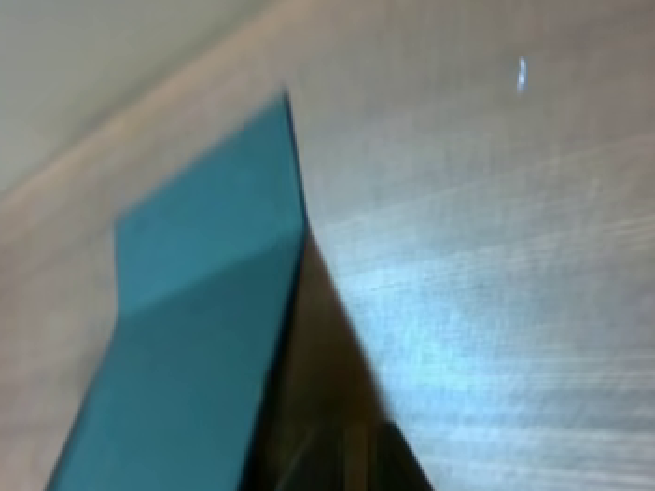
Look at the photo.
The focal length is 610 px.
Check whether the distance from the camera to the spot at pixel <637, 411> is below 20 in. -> Yes
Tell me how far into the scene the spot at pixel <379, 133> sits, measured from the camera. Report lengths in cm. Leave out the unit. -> 27.2
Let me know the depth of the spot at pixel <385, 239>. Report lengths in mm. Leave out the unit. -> 263
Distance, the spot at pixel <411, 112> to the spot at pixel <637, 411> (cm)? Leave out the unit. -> 14.5
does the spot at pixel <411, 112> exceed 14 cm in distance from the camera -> Yes
